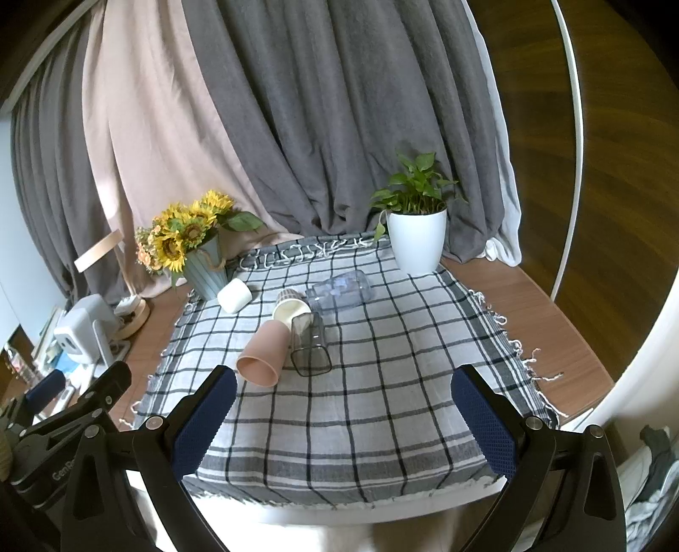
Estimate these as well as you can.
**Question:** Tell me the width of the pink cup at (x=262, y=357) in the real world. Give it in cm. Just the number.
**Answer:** 6.6

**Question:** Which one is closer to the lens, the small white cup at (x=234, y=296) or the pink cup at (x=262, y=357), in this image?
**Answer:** pink cup

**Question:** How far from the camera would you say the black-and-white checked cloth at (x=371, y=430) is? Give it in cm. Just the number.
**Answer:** 31.7

